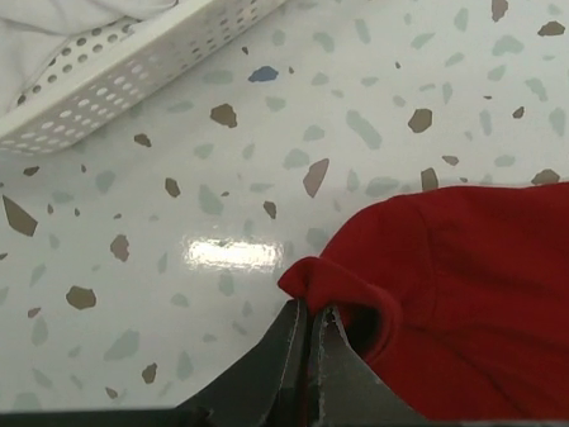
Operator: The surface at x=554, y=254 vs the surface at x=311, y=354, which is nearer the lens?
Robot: the surface at x=311, y=354
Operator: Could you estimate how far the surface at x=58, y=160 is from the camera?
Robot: ~34.0 cm
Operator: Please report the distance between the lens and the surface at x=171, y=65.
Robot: ~31.2 cm
